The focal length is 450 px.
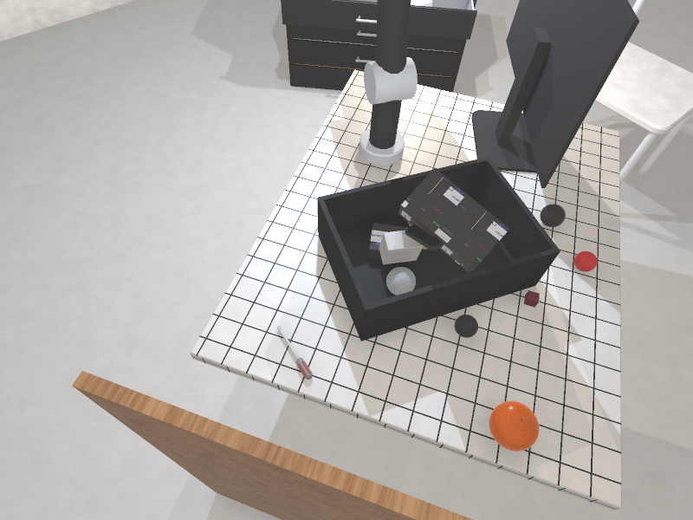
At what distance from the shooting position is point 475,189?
1.025m

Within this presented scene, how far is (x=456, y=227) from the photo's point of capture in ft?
2.687

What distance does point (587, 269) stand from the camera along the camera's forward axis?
36.36 inches

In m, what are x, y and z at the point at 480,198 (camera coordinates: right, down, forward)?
(0.300, -0.137, 1.018)

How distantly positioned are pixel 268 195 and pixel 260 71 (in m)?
0.892

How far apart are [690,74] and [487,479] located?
1661mm

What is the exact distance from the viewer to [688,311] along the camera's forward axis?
5.458ft

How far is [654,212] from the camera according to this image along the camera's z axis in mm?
1936

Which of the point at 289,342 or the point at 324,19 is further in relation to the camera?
the point at 324,19

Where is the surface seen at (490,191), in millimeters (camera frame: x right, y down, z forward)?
(308, -145, 971)

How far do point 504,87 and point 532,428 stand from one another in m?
2.151

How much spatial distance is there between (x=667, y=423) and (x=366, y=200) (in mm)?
1263

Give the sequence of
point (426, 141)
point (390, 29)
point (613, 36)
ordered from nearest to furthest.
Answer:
1. point (613, 36)
2. point (390, 29)
3. point (426, 141)

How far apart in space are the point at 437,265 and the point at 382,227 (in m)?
0.138

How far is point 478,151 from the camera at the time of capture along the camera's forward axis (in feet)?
3.715

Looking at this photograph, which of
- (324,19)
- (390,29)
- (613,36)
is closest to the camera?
(613,36)

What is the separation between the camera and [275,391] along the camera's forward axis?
4.728 feet

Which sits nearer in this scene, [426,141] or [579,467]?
[579,467]

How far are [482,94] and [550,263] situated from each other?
5.832 ft

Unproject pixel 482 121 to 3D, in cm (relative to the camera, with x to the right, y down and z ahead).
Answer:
(36.0, -36.4, 119.8)

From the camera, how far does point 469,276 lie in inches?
30.97

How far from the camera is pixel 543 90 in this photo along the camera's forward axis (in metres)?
0.949
